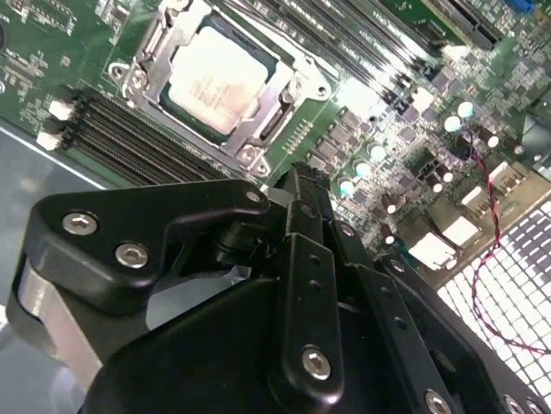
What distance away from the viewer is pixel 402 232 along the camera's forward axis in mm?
222

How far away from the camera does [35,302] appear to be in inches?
2.84

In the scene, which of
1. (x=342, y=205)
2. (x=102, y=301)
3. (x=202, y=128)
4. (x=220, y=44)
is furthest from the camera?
(x=342, y=205)

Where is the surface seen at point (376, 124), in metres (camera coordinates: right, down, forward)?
(0.056, -0.046, 0.199)

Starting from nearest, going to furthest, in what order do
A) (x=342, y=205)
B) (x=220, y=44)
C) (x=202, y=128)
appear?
(x=220, y=44), (x=202, y=128), (x=342, y=205)

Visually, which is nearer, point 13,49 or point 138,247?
point 138,247

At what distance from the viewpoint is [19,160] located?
19.7 cm

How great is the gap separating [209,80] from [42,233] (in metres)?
0.14

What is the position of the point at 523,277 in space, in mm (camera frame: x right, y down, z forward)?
(116, 33, 166)

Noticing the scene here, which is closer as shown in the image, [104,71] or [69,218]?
[69,218]

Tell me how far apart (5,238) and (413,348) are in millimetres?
240

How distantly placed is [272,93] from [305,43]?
0.096 feet

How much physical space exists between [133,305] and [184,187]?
37 millimetres

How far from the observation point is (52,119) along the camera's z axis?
19.0cm

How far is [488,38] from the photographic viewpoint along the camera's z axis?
6.56 inches

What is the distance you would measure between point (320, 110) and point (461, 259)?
0.377 ft

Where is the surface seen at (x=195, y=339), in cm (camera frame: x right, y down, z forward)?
(-1.4, 2.3, 6.4)

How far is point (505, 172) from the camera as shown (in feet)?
0.63

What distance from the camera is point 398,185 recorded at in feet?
0.71

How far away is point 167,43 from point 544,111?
0.653 ft

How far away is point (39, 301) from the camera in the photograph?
7.2 centimetres

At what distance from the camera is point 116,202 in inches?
3.15

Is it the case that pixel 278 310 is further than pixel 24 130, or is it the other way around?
pixel 24 130
